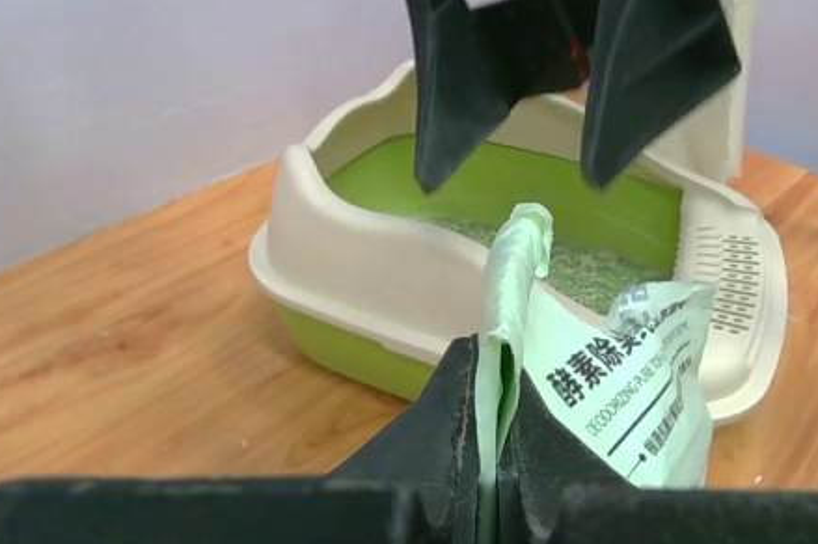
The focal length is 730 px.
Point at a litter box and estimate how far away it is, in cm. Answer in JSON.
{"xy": [371, 263], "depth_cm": 43.6}
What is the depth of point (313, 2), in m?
0.736
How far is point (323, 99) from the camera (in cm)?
80.0
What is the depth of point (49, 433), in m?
0.464
